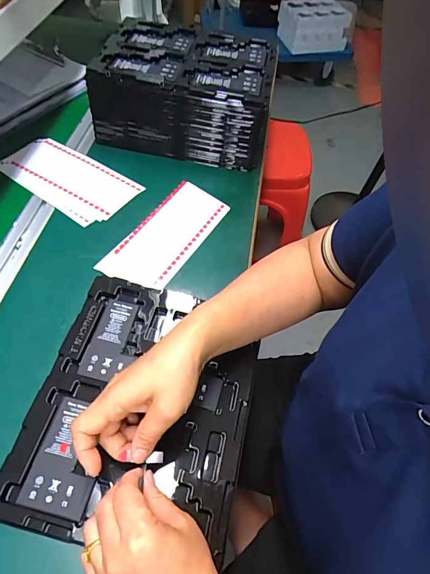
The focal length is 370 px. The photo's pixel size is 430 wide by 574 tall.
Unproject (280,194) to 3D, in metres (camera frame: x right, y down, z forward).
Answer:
(0.192, -0.271, 1.104)

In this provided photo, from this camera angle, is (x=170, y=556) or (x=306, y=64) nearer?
(x=170, y=556)

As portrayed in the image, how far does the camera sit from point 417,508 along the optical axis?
21.7cm

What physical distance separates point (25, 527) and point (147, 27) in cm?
74.0

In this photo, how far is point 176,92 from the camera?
1.845 ft

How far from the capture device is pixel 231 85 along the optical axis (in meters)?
0.58

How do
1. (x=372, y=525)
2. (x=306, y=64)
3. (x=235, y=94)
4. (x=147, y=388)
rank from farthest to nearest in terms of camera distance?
(x=306, y=64), (x=235, y=94), (x=147, y=388), (x=372, y=525)

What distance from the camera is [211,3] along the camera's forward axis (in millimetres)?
2151

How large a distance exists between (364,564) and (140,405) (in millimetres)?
193

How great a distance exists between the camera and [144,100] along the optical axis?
57.7cm

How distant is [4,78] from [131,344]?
567 mm

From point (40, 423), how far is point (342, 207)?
1538 mm

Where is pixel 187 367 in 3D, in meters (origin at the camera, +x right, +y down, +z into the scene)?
(-0.023, 0.068, 0.314)

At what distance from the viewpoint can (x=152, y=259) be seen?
0.51 metres

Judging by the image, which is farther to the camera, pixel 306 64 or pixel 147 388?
pixel 306 64

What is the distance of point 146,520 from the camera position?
25.9cm

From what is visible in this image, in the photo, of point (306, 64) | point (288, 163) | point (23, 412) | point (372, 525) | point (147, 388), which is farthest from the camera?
point (306, 64)

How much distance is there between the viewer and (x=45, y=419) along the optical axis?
37.1 cm

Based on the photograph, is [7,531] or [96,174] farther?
[96,174]

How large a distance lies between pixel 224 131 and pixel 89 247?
28.0 cm

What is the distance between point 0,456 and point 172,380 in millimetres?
197

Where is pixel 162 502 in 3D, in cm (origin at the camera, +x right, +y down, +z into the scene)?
(-4.3, 17.7, 30.0)

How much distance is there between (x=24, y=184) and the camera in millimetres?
578
